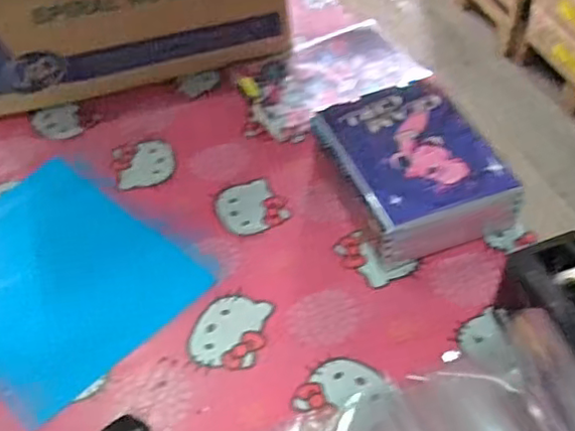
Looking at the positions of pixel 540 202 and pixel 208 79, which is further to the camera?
pixel 540 202

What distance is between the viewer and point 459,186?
627 millimetres

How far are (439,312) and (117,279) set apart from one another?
32.5cm

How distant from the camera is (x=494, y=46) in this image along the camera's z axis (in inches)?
92.54

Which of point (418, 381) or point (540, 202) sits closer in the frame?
point (418, 381)

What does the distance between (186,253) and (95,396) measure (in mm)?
173

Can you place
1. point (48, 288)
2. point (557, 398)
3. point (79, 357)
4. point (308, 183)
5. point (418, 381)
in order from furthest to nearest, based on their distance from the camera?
point (308, 183) > point (48, 288) > point (79, 357) > point (418, 381) > point (557, 398)

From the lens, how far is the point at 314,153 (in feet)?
2.51

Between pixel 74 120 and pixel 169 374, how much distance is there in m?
0.41

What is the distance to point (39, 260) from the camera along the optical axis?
0.69 metres

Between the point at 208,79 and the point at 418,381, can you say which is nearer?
the point at 418,381

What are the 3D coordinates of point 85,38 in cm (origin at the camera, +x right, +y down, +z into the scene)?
(-23.5, -20.5, 81.4)

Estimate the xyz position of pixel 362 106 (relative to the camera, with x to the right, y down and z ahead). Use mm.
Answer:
(85, -121, 729)

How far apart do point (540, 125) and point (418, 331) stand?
1785 mm

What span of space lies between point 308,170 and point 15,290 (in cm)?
33.1

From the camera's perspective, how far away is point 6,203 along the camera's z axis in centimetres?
75.4

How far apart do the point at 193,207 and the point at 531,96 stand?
5.835 ft

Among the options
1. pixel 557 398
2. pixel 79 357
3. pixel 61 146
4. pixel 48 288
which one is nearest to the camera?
pixel 557 398

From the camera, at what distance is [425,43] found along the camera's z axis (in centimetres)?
230.7

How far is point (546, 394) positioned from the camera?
47.5cm

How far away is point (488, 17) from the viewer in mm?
2315

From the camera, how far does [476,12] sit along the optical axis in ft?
7.98

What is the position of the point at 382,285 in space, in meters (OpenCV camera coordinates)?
(0.095, 0.070, 0.624)
